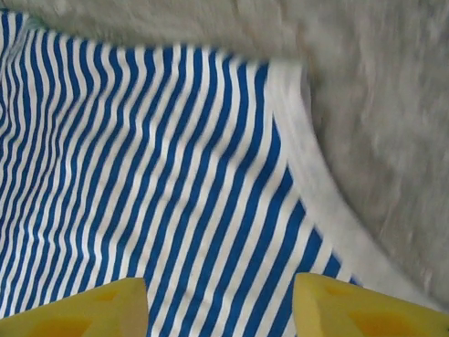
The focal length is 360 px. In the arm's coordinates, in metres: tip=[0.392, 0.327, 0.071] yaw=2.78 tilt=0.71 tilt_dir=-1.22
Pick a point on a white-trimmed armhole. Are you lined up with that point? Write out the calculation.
White-trimmed armhole: pixel (316, 184)
Going straight down, the gripper lands at: (285, 255)
Gap right in the picture ≈ 0.013 m
Gap up in the picture ≈ 0.027 m
Picture right, in the arm's axes = (cos(yaw), sin(yaw)) = (cos(2.78), sin(2.78)) = (-0.935, 0.354)
Picture up, in the arm's axes = (-sin(yaw), cos(yaw)) = (-0.354, -0.935)
Move = gap right × picture right + gap up × picture up = 0.013 × (-0.935, 0.354) + 0.027 × (-0.354, -0.935) = (-0.022, -0.021) m
Goal = tip + move = (0.392, 0.327) + (-0.022, -0.021) = (0.370, 0.306) m
Length of the move = √((-0.022)² + (-0.021)²) = 0.030 m
Lined up (within 0.02 m)? 0.030 ≥ 0.02, so no
